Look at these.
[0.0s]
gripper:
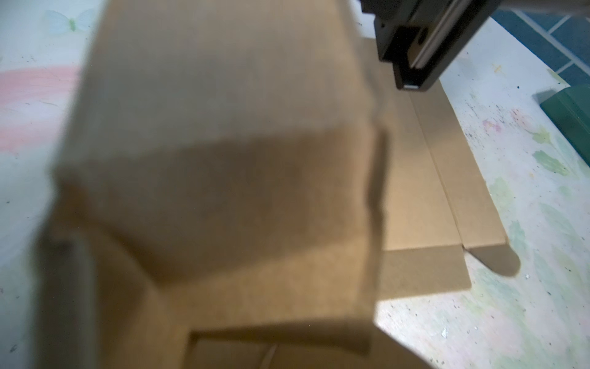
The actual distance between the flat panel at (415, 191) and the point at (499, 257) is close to 4.0 inches.
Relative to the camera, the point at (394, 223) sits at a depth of 7.4 inches.
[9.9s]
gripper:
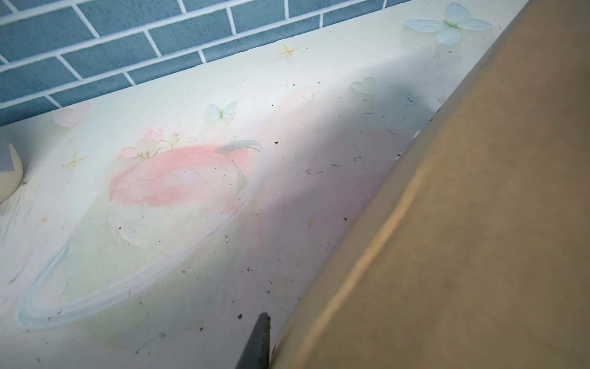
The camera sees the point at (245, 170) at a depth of 9.5 inches.
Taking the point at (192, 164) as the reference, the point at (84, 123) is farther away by 2.0 inches.
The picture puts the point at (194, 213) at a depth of 8.8 inches.
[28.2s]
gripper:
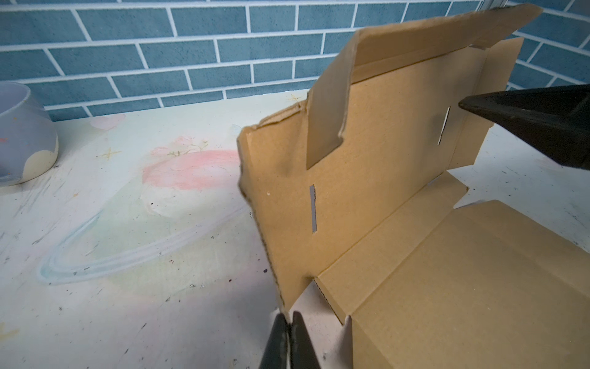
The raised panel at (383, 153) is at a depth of 6.6 inches.
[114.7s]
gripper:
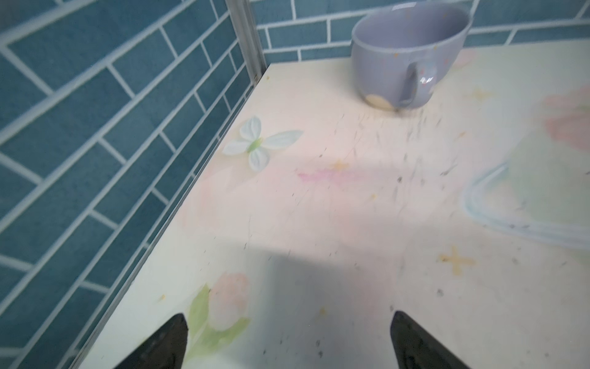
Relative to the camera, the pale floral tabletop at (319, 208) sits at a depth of 8.7 inches.
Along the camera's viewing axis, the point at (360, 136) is 10.4 inches out.
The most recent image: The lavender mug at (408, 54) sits 7.9 inches from the camera.
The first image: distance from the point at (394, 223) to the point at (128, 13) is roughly 13.1 inches
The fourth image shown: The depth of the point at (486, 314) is 5.7 inches.
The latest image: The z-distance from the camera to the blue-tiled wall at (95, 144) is 8.8 inches.
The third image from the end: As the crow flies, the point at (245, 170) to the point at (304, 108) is 4.5 inches.
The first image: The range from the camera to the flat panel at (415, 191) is 7.9 inches.
